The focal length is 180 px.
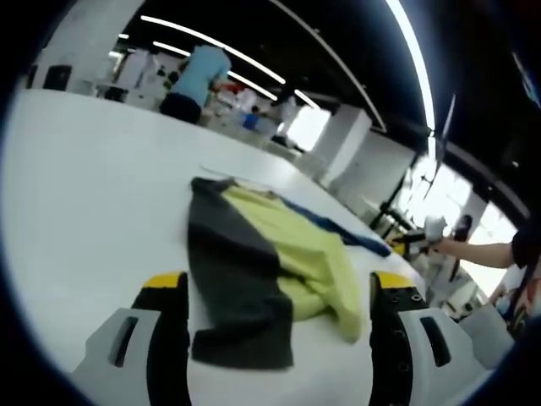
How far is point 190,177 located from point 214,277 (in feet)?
0.791

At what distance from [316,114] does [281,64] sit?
186.5 centimetres

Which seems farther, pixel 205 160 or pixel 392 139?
pixel 392 139

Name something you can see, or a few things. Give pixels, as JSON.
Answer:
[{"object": "white table", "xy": [92, 186]}]

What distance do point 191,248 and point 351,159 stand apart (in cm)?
472.7

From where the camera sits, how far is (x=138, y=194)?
0.201 m

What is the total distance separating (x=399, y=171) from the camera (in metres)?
3.716

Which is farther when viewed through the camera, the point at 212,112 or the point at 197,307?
the point at 212,112

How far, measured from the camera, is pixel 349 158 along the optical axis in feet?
14.026

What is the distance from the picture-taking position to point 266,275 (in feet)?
0.651

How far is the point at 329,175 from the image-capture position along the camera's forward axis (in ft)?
13.631

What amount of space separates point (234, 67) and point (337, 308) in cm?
622.8

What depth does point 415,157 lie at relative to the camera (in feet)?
2.724

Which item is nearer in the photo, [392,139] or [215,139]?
[215,139]

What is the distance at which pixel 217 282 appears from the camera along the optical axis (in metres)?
0.155

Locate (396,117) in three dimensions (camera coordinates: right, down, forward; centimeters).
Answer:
(273.0, -184.3, 314.4)

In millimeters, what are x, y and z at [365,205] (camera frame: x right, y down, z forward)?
(1192, 89, 2232)

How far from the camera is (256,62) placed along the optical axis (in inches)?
149.66
